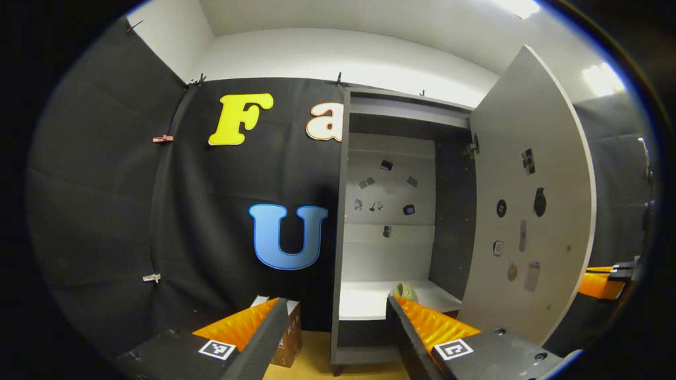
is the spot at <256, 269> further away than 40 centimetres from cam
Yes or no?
Yes.
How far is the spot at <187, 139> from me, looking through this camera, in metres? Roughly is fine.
About 0.78 metres from the camera.
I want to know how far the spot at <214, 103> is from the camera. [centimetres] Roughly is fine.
The spot at <214, 103> sits about 85 centimetres away.
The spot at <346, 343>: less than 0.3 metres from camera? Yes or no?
No.
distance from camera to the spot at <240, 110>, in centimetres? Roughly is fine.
That's 88 centimetres.
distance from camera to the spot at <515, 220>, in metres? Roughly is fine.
Close to 0.34 metres.
